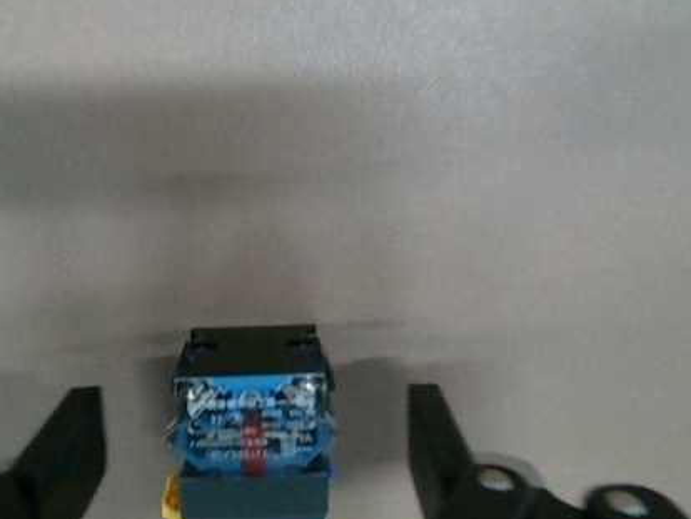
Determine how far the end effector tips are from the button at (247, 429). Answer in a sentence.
Measured at the fingertips, my distance to the button at (247, 429) is 1.2 inches.
